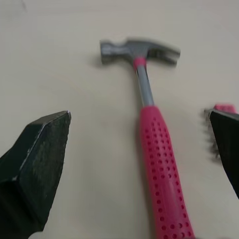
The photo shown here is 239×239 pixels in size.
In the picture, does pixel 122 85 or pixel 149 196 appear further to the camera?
pixel 122 85

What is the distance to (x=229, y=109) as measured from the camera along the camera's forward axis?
16.2 centimetres

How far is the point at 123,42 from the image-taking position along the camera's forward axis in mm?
228

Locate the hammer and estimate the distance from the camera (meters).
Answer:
[160, 159], 0.134 meters

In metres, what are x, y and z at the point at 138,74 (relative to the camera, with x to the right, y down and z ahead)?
(0.018, -0.043, 0.185)

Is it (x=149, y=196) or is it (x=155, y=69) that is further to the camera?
(x=155, y=69)

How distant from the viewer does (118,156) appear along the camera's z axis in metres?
0.147

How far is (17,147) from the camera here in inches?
2.50

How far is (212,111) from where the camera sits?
93mm

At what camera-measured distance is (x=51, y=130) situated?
7.6 centimetres

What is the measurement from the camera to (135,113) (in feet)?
0.556

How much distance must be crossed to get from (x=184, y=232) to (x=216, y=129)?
0.065 m

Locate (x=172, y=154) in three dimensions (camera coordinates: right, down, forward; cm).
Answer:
(3.8, 2.5, 13.8)

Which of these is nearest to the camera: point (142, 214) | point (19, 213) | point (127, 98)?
point (19, 213)

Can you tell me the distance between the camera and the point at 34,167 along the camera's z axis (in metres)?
0.063

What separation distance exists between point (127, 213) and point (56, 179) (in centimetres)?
6.7

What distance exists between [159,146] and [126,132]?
0.105 feet

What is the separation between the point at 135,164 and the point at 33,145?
93 millimetres
